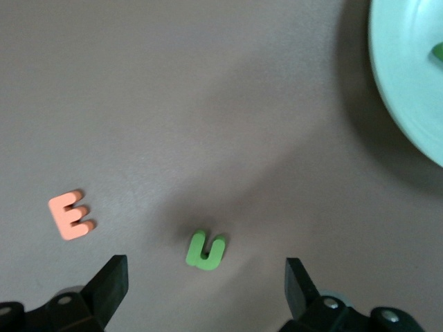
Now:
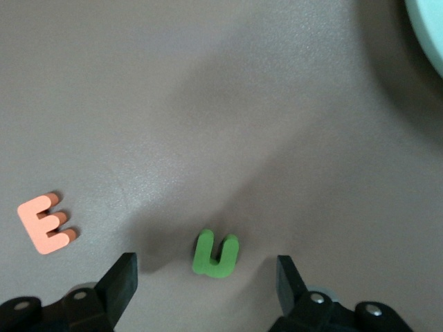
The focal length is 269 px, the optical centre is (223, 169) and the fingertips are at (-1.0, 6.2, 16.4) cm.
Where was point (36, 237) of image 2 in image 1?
[61, 226]
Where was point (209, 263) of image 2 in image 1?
[200, 257]
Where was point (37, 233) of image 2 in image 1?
[62, 223]
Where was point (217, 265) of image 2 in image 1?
[206, 260]
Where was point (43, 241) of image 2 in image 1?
[67, 229]
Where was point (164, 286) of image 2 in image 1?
[161, 273]
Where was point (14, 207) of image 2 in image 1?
[45, 201]
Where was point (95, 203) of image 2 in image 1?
[111, 201]
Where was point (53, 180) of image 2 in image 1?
[78, 180]
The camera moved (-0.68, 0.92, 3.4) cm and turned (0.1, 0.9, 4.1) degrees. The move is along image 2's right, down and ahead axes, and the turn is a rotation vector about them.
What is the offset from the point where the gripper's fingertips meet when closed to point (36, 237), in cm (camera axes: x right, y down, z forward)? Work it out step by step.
Match in image 1: (61, 226)
Lens distortion: small
Corrected for the turn = (61, 226) rotated by (-0.1, -0.9, -4.1) degrees = (60, 239)
Parallax in x = 60 - 36 = 24 px
Pixels from centre = 60 - 223 = -163 px
Depth = (focal length * move right - pixels from centre * move ahead) / parallax = (269 * (-0.68) - (-163) * 3.4) / 24 = (-182.92 - (-554.2)) / 24 = 371.28 / 24 = 15.5 cm
Right of the camera = (x - centre x) * depth / focal length = (36 - 223) * 15.5 / 269 = -10.8 cm
Down from the camera = (y - centre y) * depth / focal length = (237 - 169) * 15.5 / 269 = 3.9 cm
Offset = (right, down, depth) - fingertips = (-10.8, 3.9, 15.5) - (-1.0, 6.2, 16.4) = (-9.8, -2.3, -0.9) cm
Between the fingers? no
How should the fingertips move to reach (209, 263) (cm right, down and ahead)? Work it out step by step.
Match in image 1: (200, 257)
Lens distortion: small
Corrected for the turn = (200, 257) rotated by (-0.1, -0.9, -4.1) degrees = (202, 259)
Parallax in x = 202 - 209 = -7 px, too small to triangulate
Estimated depth ≈ 15.0 cm
Right of the camera = (x - centre x) * depth / focal length = (209 - 223) * 15.0 / 269 = -0.8 cm
Down from the camera = (y - centre y) * depth / focal length = (263 - 169) * 15.0 / 269 = 5.2 cm
Offset = (right, down, depth) - fingertips = (-0.8, 5.2, 15.0) - (-1.0, 6.2, 16.4) = (0.2, -1.0, -1.4) cm
Between the fingers? maybe
